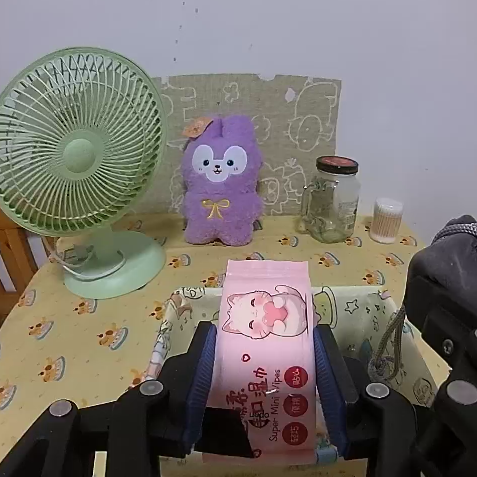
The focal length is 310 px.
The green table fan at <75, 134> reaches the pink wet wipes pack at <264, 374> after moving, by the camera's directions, 185 mm right, 160 mm down and 144 mm back.
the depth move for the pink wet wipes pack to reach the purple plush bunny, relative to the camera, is farther
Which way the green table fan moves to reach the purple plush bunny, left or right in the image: right.
